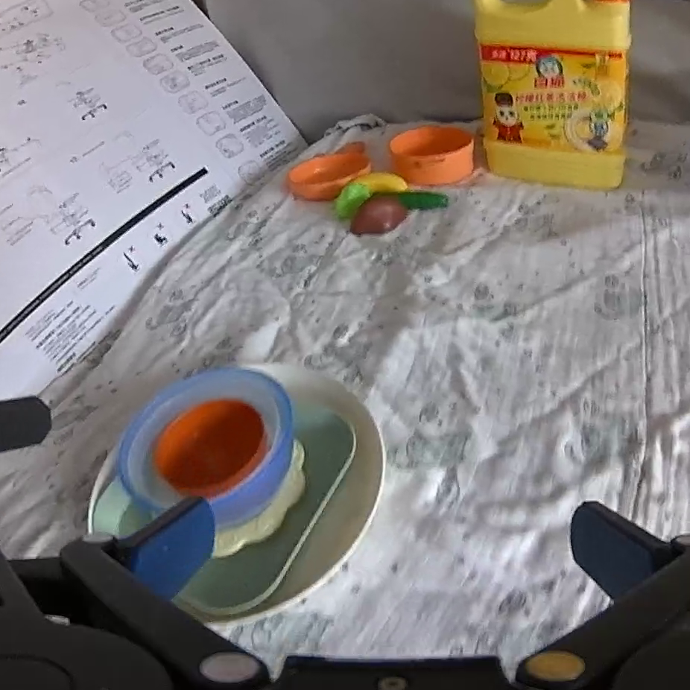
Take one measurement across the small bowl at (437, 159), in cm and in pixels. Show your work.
Physical span ≈ 8.5 cm
Edges: (390, 155), (473, 155)
Span in pixels = 473 - 390 = 83 px
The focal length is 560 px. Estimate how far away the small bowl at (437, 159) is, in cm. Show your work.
Distance from the camera = focal length × physical span / span in pixels = 560 × 8.5 / 83 = 57.3 cm
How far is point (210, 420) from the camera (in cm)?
31.0
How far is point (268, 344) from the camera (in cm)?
41.7
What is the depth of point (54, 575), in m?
0.08
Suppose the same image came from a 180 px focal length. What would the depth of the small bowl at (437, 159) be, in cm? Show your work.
Distance from the camera = focal length × physical span / span in pixels = 180 × 8.5 / 83 = 18.4 cm
